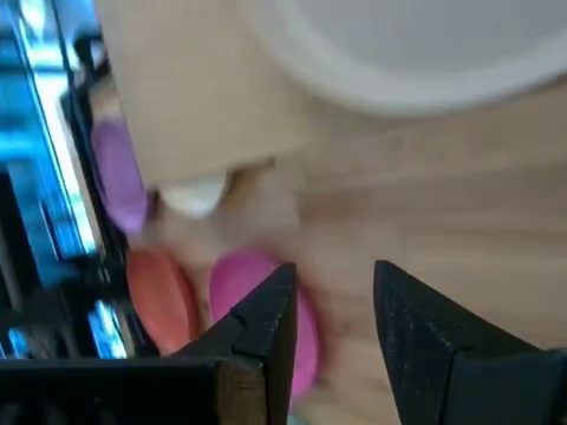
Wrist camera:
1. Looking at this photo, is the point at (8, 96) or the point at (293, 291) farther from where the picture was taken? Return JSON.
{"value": "point at (8, 96)"}
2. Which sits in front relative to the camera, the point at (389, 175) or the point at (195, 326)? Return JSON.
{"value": "point at (389, 175)"}
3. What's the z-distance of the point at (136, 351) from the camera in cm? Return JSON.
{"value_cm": 79.5}
